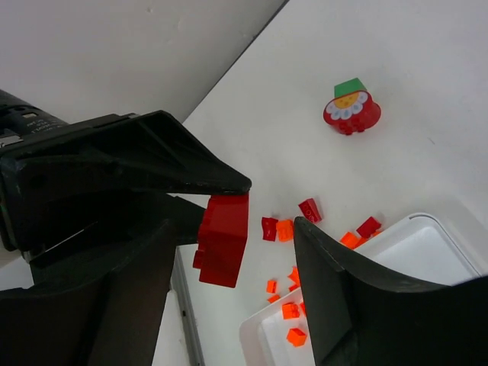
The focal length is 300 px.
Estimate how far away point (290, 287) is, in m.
0.39
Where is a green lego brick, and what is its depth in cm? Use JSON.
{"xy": [351, 85], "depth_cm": 37.4}
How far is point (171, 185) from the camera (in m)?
0.17
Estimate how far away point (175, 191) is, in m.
0.17
